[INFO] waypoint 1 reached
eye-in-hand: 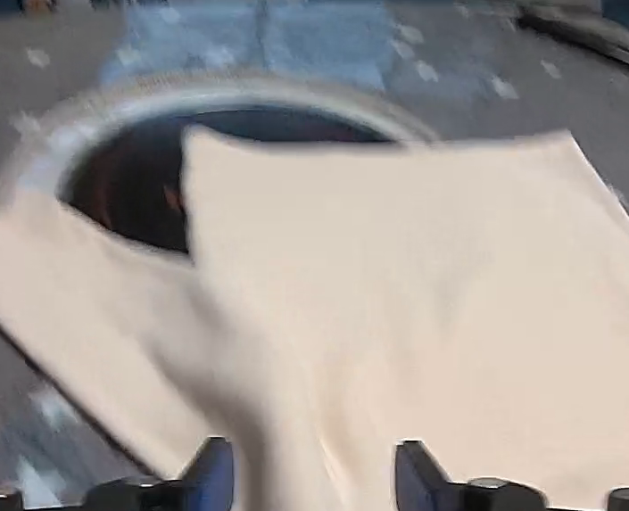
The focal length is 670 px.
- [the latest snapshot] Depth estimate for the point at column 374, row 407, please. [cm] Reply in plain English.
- It's about 28.1 cm away.
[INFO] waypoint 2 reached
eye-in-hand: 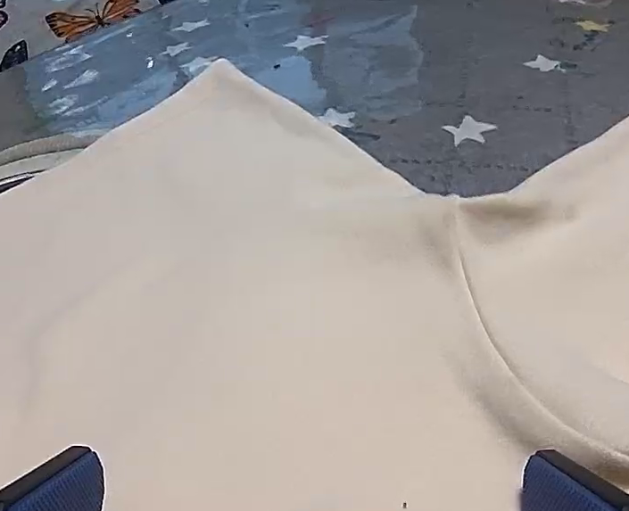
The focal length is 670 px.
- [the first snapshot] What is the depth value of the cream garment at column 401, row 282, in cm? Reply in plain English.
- The depth is 35.0 cm.
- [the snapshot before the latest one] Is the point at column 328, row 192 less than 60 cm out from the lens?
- yes
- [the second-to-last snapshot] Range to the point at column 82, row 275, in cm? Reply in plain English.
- Around 33.0 cm.
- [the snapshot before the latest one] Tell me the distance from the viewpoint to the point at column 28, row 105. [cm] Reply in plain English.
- Around 45.8 cm.
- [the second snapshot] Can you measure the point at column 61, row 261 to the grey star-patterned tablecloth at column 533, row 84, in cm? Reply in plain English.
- ~25.1 cm
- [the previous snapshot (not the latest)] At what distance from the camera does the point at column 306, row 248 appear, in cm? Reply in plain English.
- Depth: 36.1 cm.
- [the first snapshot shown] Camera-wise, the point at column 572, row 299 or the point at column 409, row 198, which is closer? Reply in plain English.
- I'd say the point at column 572, row 299.
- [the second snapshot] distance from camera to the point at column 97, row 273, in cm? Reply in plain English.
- The depth is 26.5 cm.
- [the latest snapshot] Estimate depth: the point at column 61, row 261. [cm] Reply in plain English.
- I'd estimate 27.6 cm.
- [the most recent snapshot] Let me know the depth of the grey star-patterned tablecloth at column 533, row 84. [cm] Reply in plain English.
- I'd say 33.2 cm.
